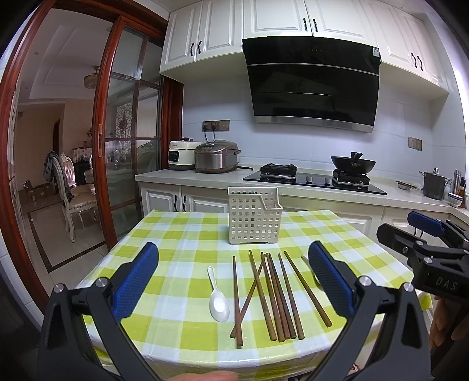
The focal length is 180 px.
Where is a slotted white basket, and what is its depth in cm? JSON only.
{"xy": [256, 209], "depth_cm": 46.9}
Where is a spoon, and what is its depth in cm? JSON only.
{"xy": [219, 306], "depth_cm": 26.2}
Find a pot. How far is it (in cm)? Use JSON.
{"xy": [352, 166], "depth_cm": 83.7}
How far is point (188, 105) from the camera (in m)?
1.534
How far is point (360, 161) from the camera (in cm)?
79.6
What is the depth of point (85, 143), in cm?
200.5
